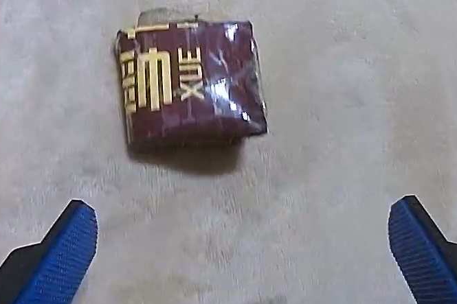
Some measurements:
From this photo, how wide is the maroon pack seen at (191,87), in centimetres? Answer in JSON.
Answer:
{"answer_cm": 5.8}
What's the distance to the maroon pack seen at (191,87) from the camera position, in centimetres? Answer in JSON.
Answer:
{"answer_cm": 16.1}
